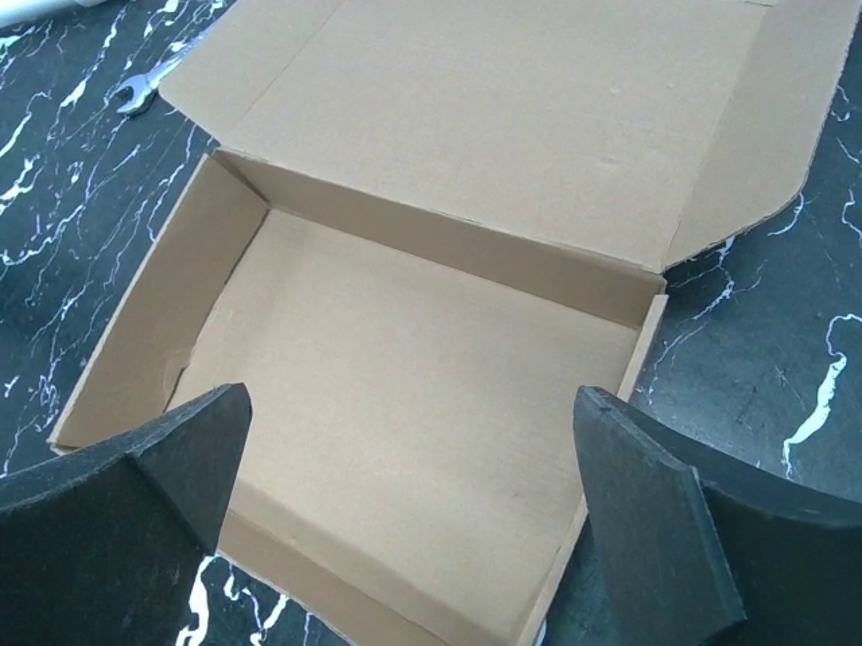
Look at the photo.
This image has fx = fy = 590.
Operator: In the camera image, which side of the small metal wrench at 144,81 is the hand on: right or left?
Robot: Right
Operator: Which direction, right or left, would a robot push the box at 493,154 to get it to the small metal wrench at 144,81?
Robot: Left
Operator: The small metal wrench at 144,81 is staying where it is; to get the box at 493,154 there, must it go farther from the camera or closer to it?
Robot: Farther
